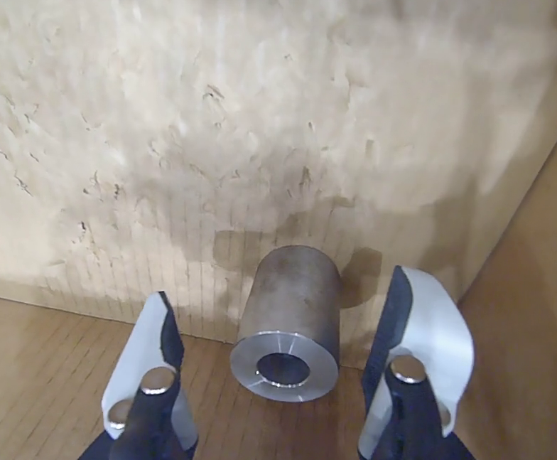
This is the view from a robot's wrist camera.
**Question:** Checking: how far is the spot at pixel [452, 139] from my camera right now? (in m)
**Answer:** Around 0.119 m

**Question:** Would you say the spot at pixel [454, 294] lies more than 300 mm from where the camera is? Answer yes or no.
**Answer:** No

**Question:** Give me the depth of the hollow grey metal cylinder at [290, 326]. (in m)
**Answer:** Around 0.114 m

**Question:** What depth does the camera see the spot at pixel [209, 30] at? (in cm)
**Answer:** Around 11.5 cm

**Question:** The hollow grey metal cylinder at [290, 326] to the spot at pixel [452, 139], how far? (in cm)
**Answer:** Around 8.6 cm

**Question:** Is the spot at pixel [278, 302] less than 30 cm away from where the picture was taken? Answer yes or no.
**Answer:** Yes

